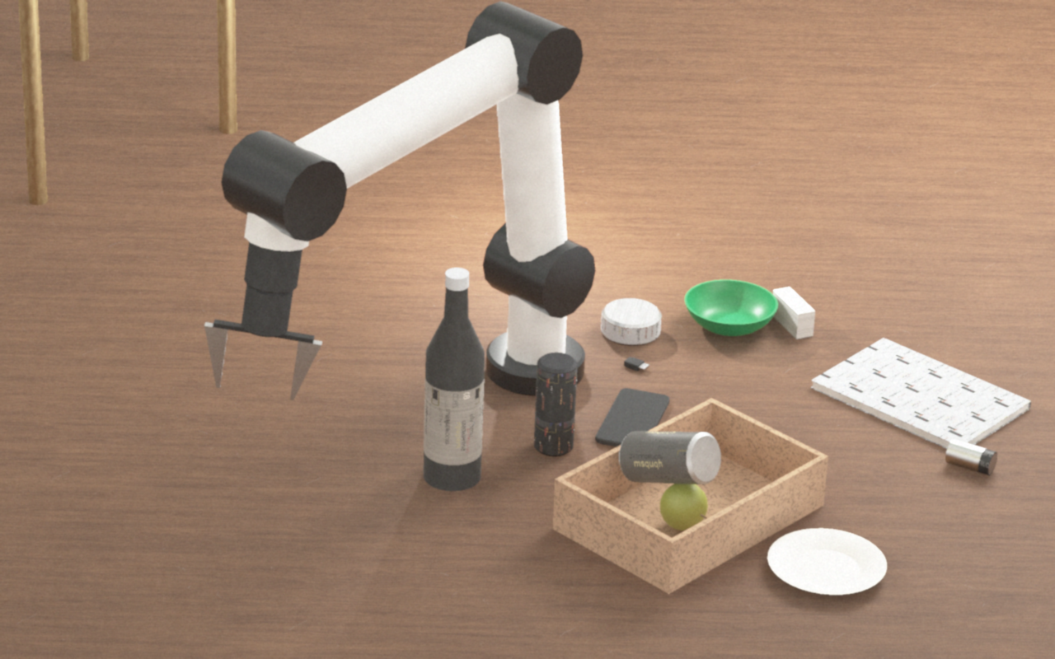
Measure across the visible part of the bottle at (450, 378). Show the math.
True size ≈ 7.4 cm
Opposite edges: (425, 378), (483, 380)
Apparent size = √((483 − 425)² + (380 − 378)²) = 58 px
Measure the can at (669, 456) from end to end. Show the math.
True size ≈ 13.2 cm
Opposite edges: (619, 456), (720, 458)
Apparent size = √((720 − 619)² + (458 − 456)²) = 101 px
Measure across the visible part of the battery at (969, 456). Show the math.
True size ≈ 6.6 cm
Opposite edges: (947, 450), (995, 464)
Apparent size = √((995 − 947)² + (464 − 450)²) = 50 px
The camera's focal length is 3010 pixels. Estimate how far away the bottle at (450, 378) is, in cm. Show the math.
Depth = focal length × true size ÷ apparent size = 3010 × 7.4 ÷ 58 = 384.0 cm
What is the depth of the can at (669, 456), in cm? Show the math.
Depth = focal length × true size ÷ apparent size = 3010 × 13.2 ÷ 101 = 393.4 cm
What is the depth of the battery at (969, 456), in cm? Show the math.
Depth = focal length × true size ÷ apparent size = 3010 × 6.6 ÷ 50 = 397.3 cm
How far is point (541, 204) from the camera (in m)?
4.01
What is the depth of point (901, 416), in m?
4.10
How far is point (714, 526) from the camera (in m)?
3.74
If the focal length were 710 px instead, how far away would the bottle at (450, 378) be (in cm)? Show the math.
Depth = focal length × true size ÷ apparent size = 710 × 7.4 ÷ 58 = 90.6 cm
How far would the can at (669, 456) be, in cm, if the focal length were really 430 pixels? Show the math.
Depth = focal length × true size ÷ apparent size = 430 × 13.2 ÷ 101 = 56.2 cm
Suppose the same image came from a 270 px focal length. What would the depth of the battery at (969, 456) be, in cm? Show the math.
Depth = focal length × true size ÷ apparent size = 270 × 6.6 ÷ 50 = 35.6 cm
